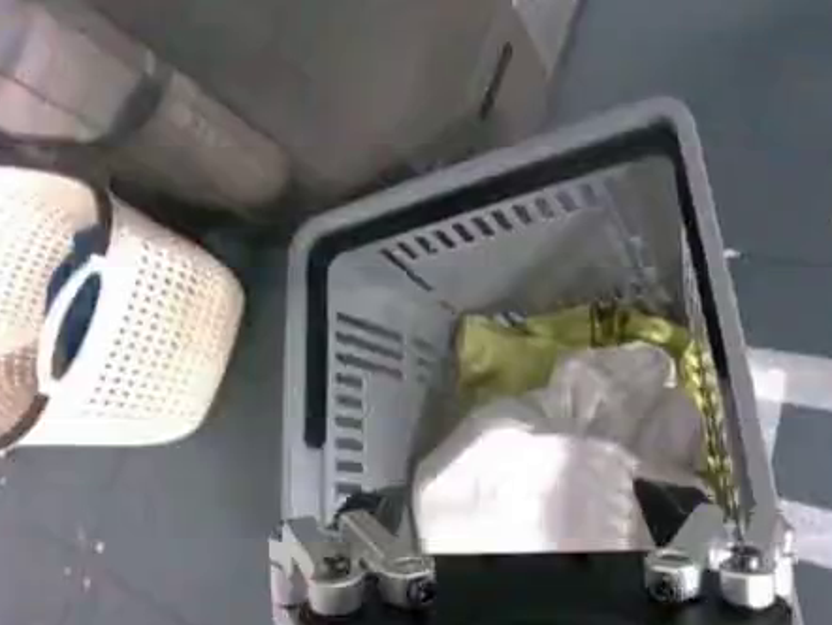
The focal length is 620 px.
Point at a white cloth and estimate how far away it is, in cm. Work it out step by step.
Position in the image: (524, 484)
Endpoints: (434, 451), (701, 445)
Apparent span = sqrt((701 - 434)^2 + (451 - 445)^2) = 267 px
Physical span ≈ 17.7 cm
Depth = focal length * physical span / apparent span = 620 * 17.7 / 267 = 41.1 cm
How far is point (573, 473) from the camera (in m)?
0.392
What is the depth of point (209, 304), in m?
0.628
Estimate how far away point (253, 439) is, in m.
0.653
